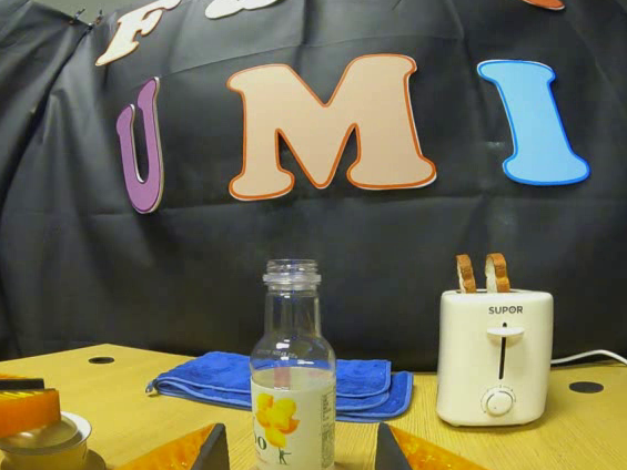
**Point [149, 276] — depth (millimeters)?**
769 millimeters.

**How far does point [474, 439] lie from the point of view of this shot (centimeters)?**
28.9 centimeters.

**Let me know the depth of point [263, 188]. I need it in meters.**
0.667 meters.

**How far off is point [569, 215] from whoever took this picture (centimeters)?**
50.0 centimeters.

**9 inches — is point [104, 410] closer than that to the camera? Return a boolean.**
False

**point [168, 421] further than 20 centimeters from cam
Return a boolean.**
True

